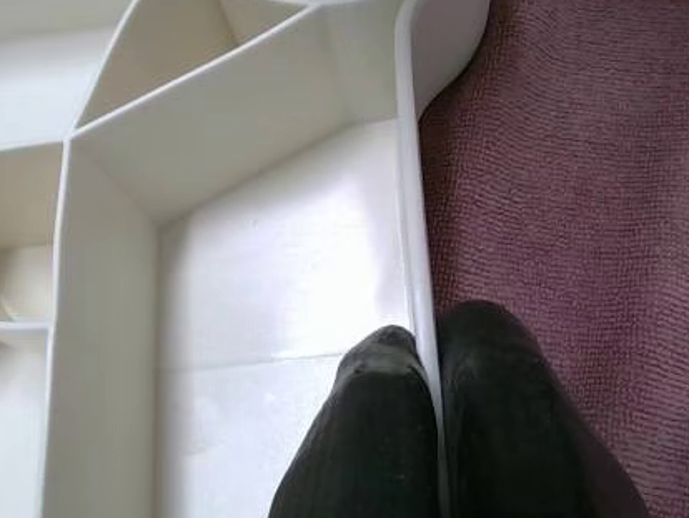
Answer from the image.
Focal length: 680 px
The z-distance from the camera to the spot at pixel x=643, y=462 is 99 mm.
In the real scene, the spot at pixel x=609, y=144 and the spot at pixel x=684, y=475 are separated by 59 mm, point to point.
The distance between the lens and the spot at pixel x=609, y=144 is 122 mm.
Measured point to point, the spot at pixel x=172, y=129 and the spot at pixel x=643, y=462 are 96 mm apart.
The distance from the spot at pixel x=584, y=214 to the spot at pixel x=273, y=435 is 67 mm.
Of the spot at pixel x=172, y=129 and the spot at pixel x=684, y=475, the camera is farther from the spot at pixel x=172, y=129.
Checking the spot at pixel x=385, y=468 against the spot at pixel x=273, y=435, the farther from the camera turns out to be the spot at pixel x=273, y=435.
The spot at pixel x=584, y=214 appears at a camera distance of 118 mm.
